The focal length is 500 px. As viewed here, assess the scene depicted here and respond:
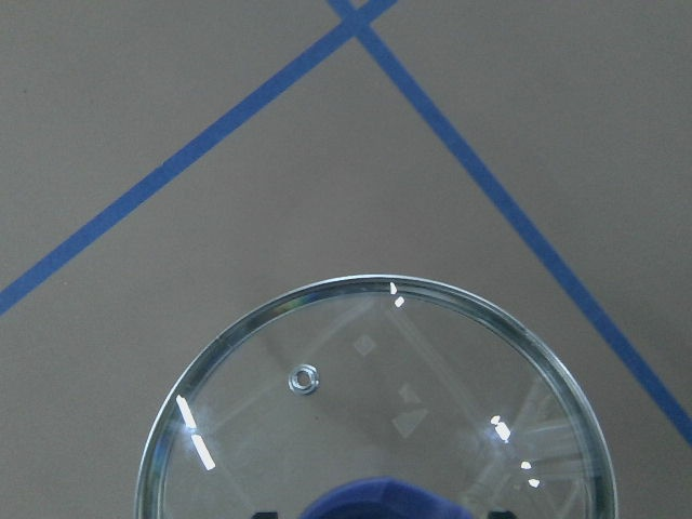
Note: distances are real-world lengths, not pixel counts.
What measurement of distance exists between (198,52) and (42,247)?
0.136 metres

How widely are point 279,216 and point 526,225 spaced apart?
13.6 centimetres

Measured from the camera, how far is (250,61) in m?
0.274

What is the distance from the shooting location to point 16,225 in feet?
0.892

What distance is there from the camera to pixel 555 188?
0.277 meters

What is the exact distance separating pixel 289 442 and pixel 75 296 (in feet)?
0.465

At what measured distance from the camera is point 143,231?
0.273 metres

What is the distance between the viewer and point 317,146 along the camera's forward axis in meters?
0.274

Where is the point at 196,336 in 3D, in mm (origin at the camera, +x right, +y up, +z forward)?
(-82, -41, 274)

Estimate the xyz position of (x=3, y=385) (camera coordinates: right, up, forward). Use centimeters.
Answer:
(-18.7, -6.8, 27.3)

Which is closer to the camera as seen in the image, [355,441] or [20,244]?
[355,441]

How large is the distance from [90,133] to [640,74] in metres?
0.305

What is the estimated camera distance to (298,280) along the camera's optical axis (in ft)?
0.900

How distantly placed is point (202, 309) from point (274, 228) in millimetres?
59

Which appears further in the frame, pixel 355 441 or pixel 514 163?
pixel 514 163

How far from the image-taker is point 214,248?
274mm

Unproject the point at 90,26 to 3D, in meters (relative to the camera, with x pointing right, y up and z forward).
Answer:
(-0.139, 0.128, 0.272)

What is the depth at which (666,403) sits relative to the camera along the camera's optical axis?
0.276 m

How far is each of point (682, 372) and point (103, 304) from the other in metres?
0.321

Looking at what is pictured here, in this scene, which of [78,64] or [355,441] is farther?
[78,64]

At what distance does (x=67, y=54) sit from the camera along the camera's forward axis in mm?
272
